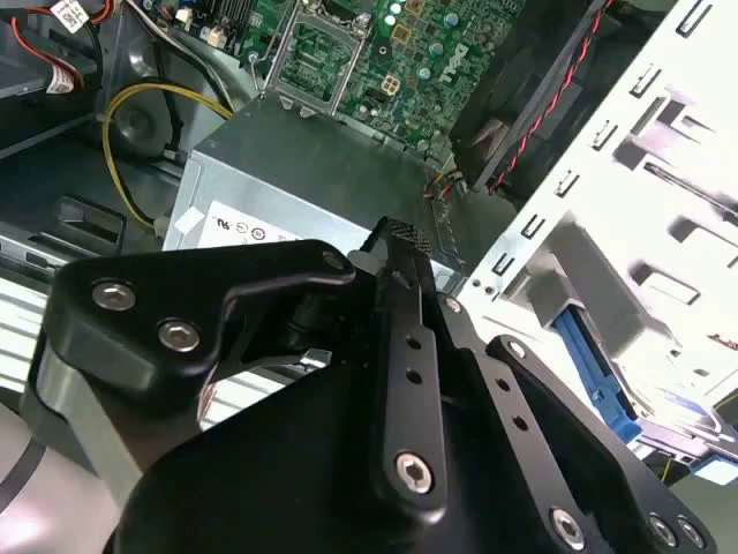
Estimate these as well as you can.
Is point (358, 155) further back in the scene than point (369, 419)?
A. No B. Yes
B. Yes
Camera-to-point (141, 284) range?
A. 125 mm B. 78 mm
B. 78 mm
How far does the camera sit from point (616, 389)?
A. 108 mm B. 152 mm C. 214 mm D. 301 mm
D. 301 mm
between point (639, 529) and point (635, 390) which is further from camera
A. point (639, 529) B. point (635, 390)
B. point (635, 390)
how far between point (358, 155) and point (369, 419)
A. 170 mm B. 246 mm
B. 246 mm
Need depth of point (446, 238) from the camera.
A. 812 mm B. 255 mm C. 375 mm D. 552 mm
B. 255 mm
